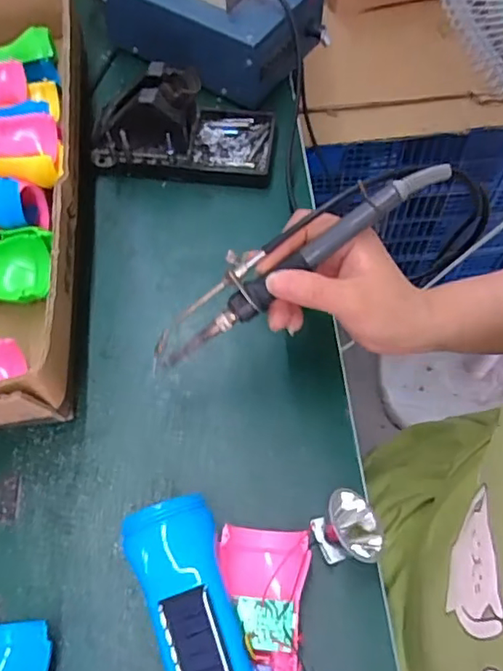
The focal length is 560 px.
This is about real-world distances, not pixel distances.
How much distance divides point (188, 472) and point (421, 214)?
80.3cm

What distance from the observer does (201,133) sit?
50.2 cm

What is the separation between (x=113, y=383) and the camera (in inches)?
15.74

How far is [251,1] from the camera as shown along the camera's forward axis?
49.0 cm

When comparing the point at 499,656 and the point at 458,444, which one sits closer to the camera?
the point at 499,656

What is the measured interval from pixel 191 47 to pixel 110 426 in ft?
1.150

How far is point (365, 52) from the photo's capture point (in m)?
0.940

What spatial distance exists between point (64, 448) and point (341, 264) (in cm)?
22.1

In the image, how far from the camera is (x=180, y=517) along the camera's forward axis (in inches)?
11.46

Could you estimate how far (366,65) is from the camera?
948mm

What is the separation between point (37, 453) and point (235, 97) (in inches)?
14.44

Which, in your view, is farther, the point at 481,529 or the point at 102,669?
the point at 102,669

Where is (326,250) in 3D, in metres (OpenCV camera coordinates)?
(0.043, -0.049, 0.330)

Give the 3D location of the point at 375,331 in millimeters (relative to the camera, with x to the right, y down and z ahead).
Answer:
(74, -2, 342)

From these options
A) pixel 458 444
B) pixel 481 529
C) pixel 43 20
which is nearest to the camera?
pixel 481 529

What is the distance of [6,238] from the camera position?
40.2 cm

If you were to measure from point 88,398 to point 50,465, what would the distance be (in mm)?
53

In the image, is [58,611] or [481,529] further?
[58,611]

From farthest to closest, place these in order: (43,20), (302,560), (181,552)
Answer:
(43,20) → (302,560) → (181,552)

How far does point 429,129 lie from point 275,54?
0.345m

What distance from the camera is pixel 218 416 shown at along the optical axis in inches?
15.30

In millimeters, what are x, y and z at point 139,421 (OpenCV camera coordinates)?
(-79, 60, 384)

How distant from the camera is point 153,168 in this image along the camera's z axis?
19.04 inches
